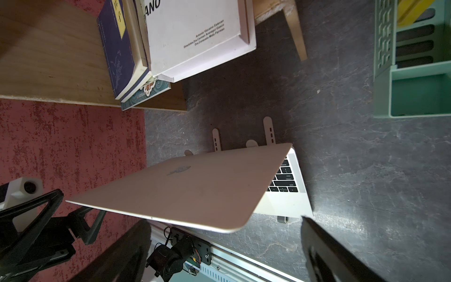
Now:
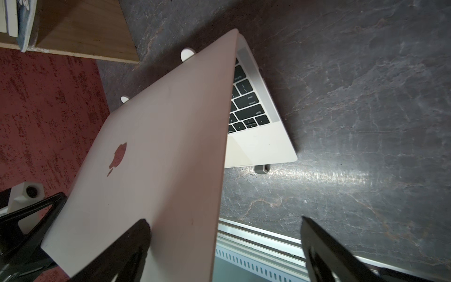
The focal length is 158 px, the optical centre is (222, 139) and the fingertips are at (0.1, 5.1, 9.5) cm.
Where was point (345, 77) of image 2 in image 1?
[352, 167]
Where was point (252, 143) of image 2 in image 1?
[280, 201]
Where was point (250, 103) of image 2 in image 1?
[287, 178]
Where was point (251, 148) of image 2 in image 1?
[278, 204]
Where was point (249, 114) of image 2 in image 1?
[284, 184]
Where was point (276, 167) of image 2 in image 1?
[295, 219]
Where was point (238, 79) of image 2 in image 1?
[283, 165]
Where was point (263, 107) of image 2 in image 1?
[296, 183]
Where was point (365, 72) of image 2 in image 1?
[366, 167]
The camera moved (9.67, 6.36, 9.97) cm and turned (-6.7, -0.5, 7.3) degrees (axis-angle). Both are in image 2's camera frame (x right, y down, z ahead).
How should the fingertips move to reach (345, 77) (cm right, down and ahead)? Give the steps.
Match in image 1: (352, 167)
Lens distortion: small, but non-square pixels can throw off triangulation
Estimated depth ≈ 22.5 cm
Right of the camera ≈ 17.6 cm
Down from the camera ≈ -8.3 cm
From the fingertips = (right, down, depth) - fingertips = (17.6, -8.3, 22.5) - (0.1, 5.1, 9.5) = (17.5, -13.4, 13.0) cm
Between the fingers? no
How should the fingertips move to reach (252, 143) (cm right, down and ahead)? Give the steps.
Match in image 1: (280, 201)
Lens distortion: small
With the camera's turn undone = (280, 201) rotated by (6.7, 0.5, -7.3) degrees = (286, 173)
Parallax in x = 286 - 252 = 34 px
Pixels from centre = 286 - 222 = 64 px
Depth = (focal length × move right - pixels from centre × move ahead) / parallax = (158 × 9.67 - 64 × 9.97) / 34 = (1527.86 - 638.08) / 34 = 889.78 / 34 = 26.2 cm
Right of the camera = (x - centre x) × depth / focal length = (252 - 222) × 26.2 / 158 = 5.0 cm
Down from the camera = (y - centre y) × depth / focal length = (143 - 139) × 26.2 / 158 = 0.7 cm
From the fingertips = (right, down, depth) - fingertips = (5.0, 0.7, 26.2) - (0.1, 5.1, 9.5) = (4.9, -4.4, 16.7) cm
Between the fingers? no
